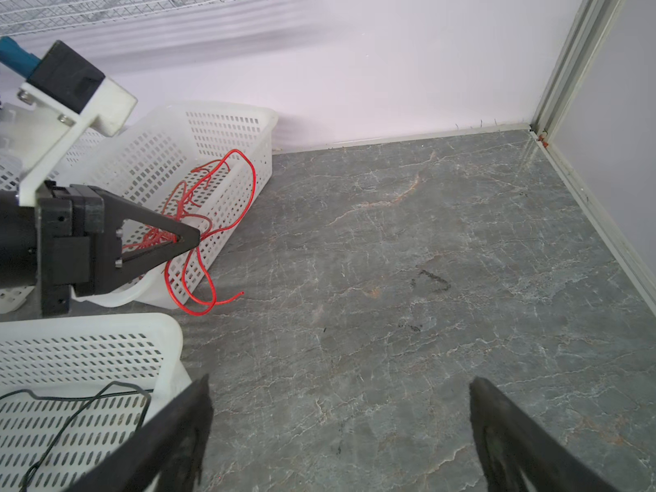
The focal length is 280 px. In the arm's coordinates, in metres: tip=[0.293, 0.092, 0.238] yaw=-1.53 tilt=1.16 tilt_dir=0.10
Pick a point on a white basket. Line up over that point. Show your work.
White basket: pixel (63, 356)
Going straight down, the gripper lands at: (370, 449)
Error right in the image ≈ -0.313 m
Error up in the image ≈ 0.076 m
Image right, in the arm's axes = (cos(yaw), sin(yaw)) = (cos(-1.53), sin(-1.53)) = (0.041, -0.999)
Image up, in the arm's axes = (-sin(yaw), cos(yaw)) = (0.999, 0.041)
Move = error right × image right + error up × image up = -0.313 × (0.041, -0.999) + 0.076 × (0.999, 0.041) = (0.063, 0.316) m
Target = tip + move = (0.293, 0.092) + (0.063, 0.316) = (0.356, 0.408) m
Distance to move = √(0.063² + 0.316²) = 0.322 m
Lined up already (within 0.02 m)? 0.322 ≥ 0.02, so no
